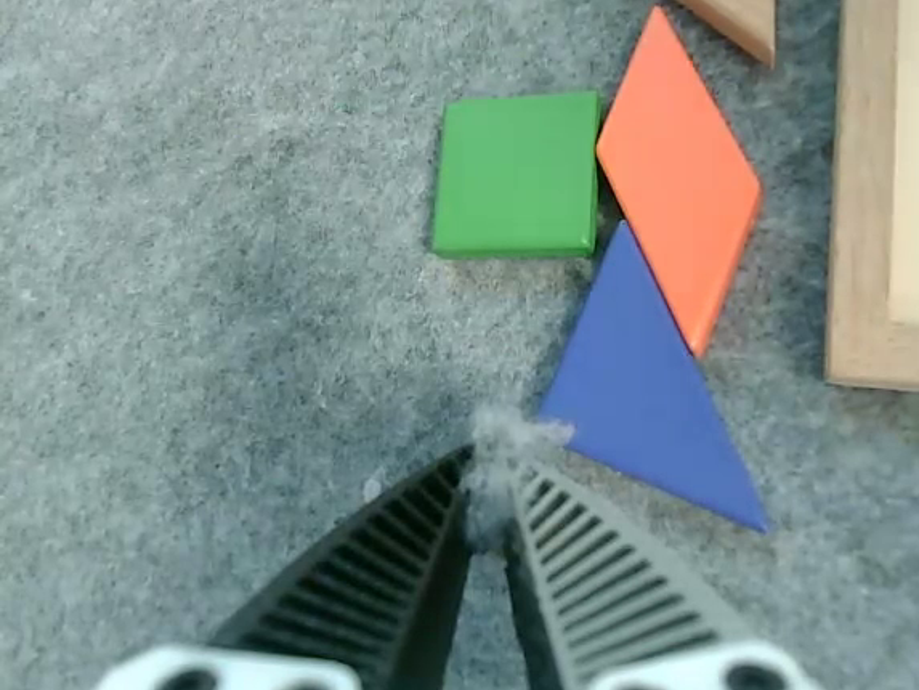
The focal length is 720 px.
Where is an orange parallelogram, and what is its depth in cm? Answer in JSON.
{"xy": [677, 199], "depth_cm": 14.3}
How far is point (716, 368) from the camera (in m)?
0.14
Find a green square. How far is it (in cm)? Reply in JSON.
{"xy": [517, 175], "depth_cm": 15.6}
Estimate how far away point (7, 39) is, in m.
0.24
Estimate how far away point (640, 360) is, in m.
0.14
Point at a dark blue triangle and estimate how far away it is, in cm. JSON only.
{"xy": [642, 393], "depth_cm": 13.8}
